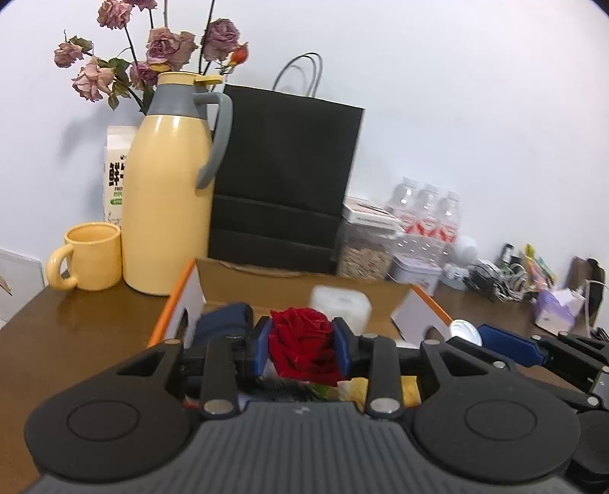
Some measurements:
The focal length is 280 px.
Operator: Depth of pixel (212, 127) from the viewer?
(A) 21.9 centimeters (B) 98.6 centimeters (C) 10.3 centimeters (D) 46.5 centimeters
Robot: D
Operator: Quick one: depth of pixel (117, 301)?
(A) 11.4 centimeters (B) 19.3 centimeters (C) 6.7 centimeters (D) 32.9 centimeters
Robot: D
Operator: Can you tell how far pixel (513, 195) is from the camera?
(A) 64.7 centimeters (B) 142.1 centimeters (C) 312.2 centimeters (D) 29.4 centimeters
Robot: A
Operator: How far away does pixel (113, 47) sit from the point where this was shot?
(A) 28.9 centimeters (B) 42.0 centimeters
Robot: B
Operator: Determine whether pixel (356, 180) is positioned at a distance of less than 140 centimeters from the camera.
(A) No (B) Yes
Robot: B
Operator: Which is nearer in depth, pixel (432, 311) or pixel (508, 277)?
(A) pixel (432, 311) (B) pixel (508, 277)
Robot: A
